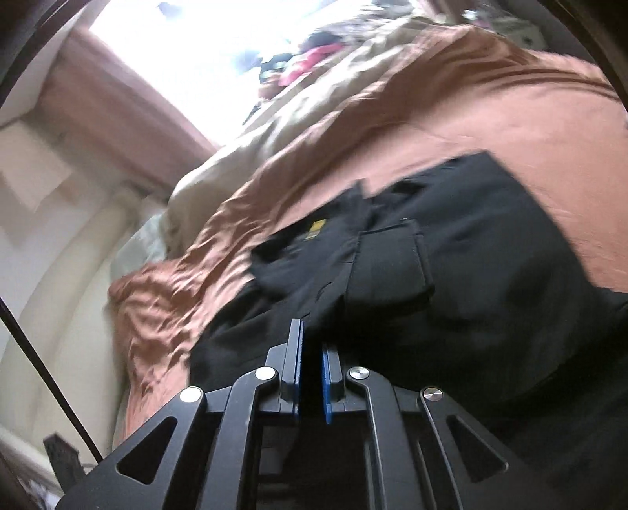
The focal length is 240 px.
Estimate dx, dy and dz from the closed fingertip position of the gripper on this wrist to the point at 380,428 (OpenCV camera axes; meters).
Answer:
(0.017, 0.006, -0.077)

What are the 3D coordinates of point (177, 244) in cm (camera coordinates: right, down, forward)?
(-54.9, -8.8, 91.3)

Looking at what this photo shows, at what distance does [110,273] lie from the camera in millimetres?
963

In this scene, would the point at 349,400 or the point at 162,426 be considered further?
the point at 349,400

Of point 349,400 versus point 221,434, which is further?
point 349,400

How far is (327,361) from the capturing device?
0.294 ft

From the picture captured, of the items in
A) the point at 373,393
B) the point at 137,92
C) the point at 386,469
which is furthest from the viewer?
the point at 137,92

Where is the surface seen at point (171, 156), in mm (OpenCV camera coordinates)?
(-814, -640, 1167)

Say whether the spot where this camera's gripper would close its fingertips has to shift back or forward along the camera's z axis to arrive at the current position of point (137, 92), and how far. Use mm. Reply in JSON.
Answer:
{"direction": "forward", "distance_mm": 705}

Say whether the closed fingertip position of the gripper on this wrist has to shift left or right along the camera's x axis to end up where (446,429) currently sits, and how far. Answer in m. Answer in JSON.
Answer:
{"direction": "right", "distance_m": 0.035}

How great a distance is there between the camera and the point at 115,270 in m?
0.939

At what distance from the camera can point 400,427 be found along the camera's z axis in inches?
2.01

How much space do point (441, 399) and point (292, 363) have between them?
52mm

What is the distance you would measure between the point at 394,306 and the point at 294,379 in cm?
4.8

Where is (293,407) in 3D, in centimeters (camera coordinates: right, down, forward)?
(-0.5, 4.3, 6.6)

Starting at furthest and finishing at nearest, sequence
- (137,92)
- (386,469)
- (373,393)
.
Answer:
(137,92)
(373,393)
(386,469)

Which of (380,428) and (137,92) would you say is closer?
(380,428)

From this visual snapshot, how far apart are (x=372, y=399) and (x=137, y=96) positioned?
1594 mm

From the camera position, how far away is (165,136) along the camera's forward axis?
1.068m

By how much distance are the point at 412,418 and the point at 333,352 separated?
42 mm

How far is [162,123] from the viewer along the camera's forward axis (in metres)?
1.005

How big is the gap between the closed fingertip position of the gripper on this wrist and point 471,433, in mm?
96

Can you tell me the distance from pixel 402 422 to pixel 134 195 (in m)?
1.780

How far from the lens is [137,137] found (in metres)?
1.032

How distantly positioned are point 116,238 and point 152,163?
0.500 m

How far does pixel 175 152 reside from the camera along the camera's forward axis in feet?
3.770

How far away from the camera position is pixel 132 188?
1273mm
